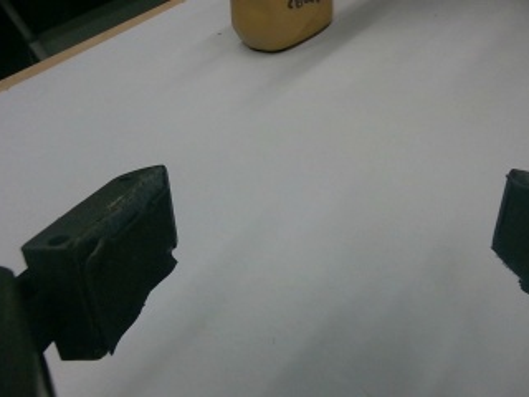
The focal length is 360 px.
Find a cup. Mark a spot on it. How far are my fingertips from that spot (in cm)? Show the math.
Where the fingertips would meet: at (341, 205), depth ~ 11.2 cm
Cup: at (281, 25), depth ~ 26.7 cm
Ahead = object depth - fingertip depth = 26.7 - 11.2 = 15.5 cm
Right of the fingertips ~ -3.0 cm
Down from the fingertips ~ -13.1 cm
Total distance = sqrt(ahead**2 + right**2 + down**2) = sqrt(15.5**2 + (-3.0)**2 + (-13.1)**2) = 20.5 cm
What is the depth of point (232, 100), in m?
0.25
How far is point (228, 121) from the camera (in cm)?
23.2
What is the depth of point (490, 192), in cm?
15.9
